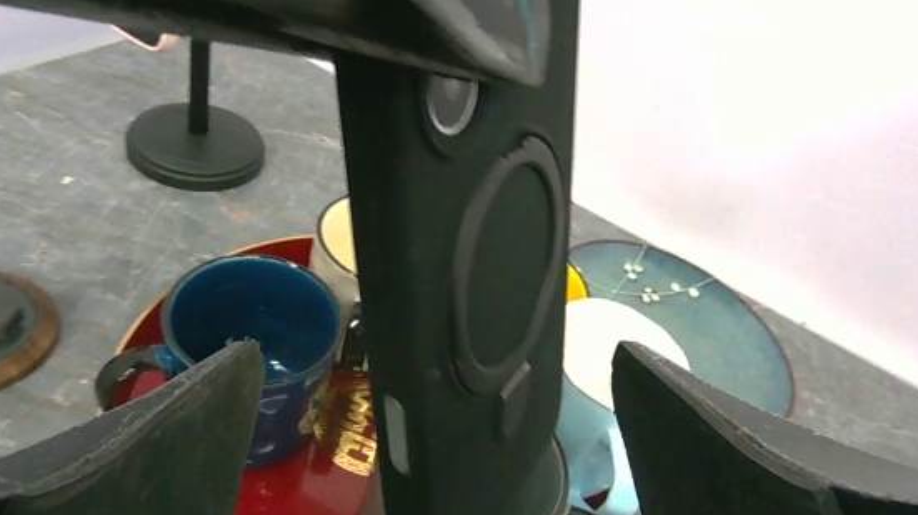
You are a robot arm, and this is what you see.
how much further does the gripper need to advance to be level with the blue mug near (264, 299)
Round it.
15 centimeters
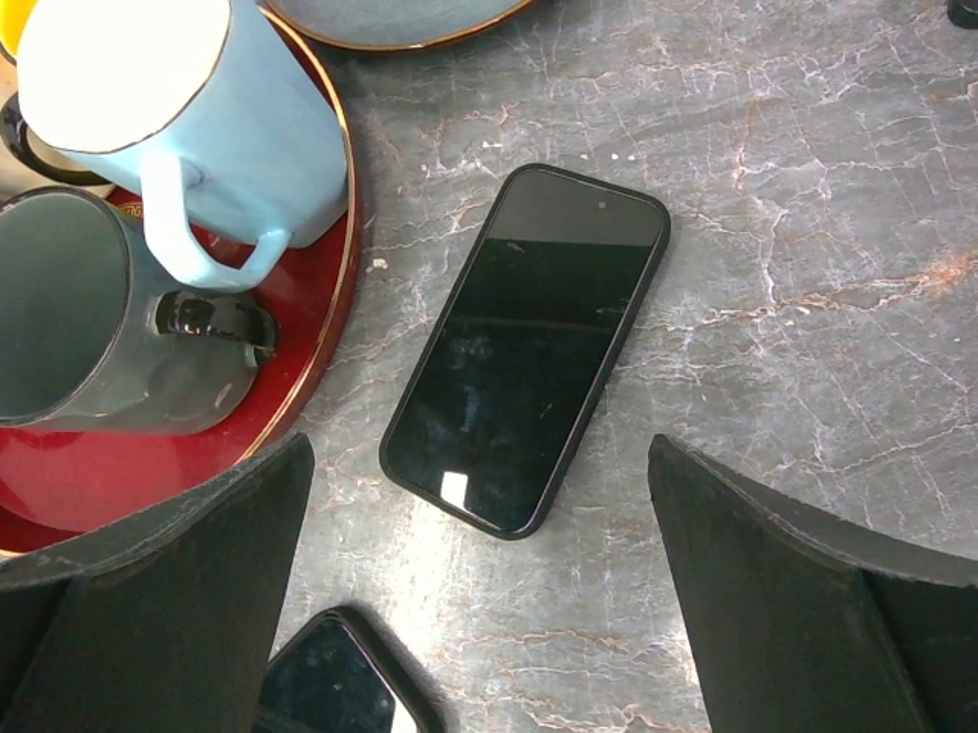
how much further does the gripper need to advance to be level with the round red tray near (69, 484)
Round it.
7 centimeters
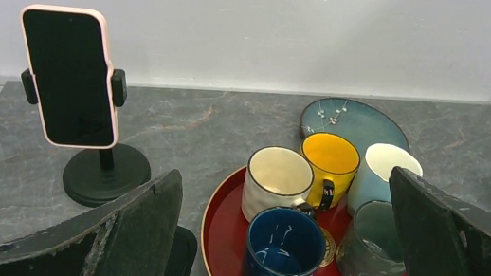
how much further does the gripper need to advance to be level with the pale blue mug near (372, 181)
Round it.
18 centimeters
